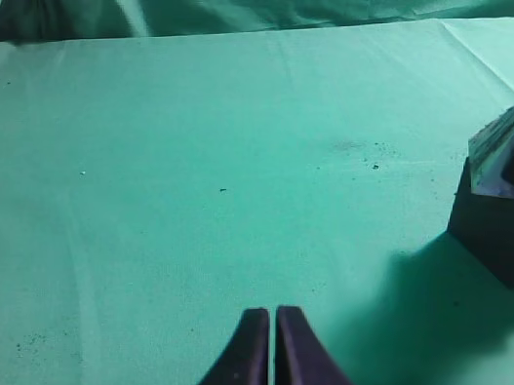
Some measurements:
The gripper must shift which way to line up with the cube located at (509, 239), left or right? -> right
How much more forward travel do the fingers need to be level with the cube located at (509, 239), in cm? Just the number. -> 15.0
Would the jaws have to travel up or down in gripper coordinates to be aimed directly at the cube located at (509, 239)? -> down
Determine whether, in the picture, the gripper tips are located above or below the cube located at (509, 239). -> below
